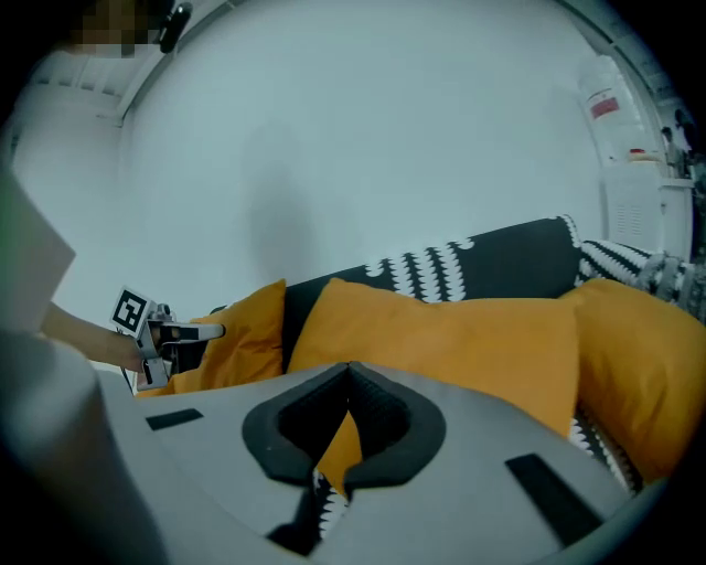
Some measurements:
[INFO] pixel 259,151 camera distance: 47 cm
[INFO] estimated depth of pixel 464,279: 38 cm
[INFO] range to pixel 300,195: 49 cm
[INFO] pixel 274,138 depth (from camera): 45 cm
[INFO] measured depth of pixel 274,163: 47 cm
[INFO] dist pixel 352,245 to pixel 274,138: 47 cm
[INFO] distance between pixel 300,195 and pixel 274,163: 16 cm
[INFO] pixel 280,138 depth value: 45 cm
